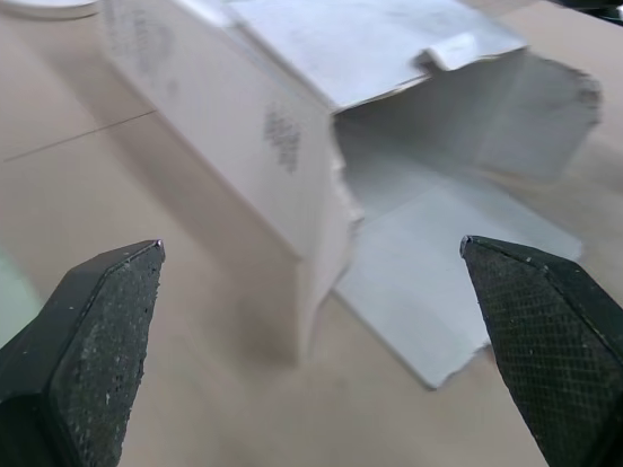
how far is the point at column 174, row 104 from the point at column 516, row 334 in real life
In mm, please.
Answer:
239 mm
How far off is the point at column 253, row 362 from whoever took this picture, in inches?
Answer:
6.9 in
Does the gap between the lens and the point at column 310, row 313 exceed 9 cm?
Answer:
yes
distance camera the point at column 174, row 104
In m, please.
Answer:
0.264 m
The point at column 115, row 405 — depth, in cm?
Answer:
7.1 cm
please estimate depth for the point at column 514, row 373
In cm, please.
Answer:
8.3 cm
